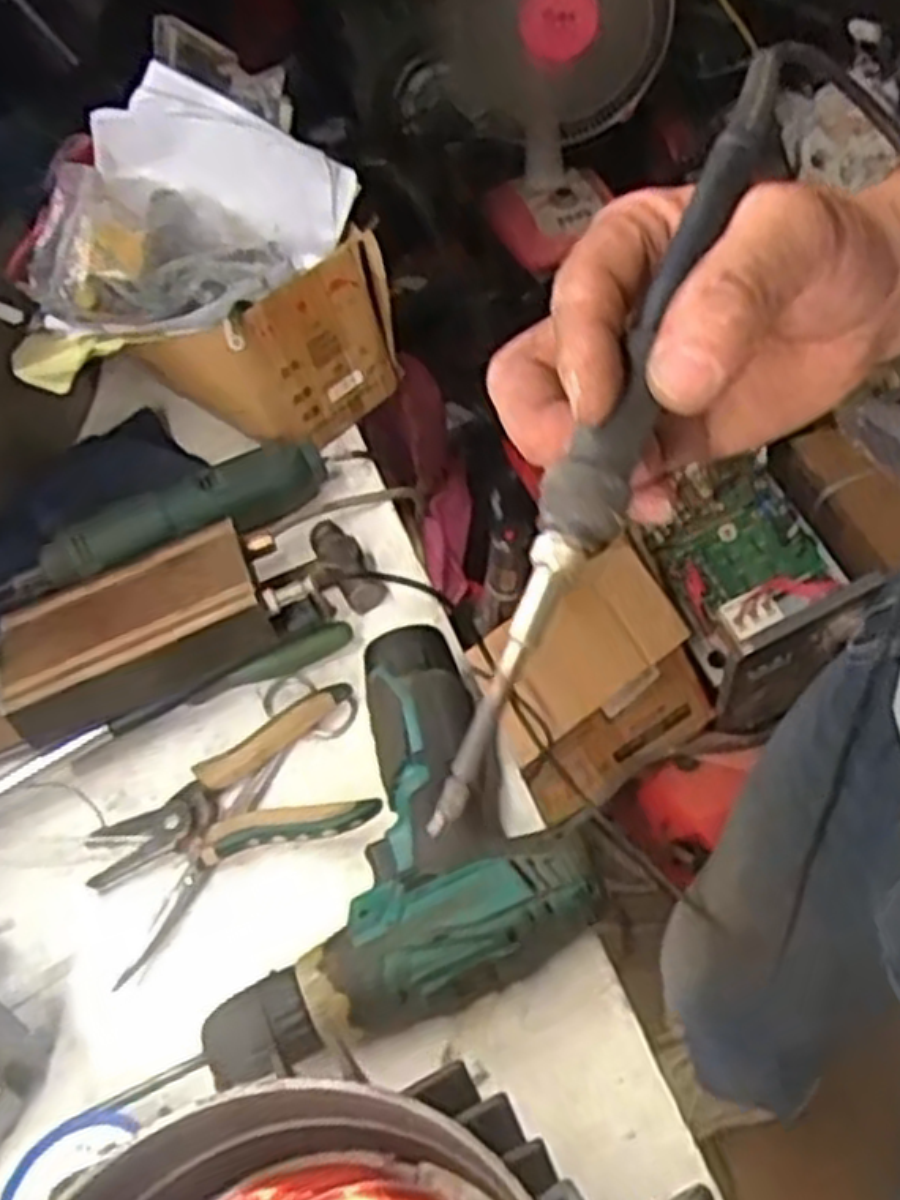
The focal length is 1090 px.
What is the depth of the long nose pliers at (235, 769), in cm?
58.6
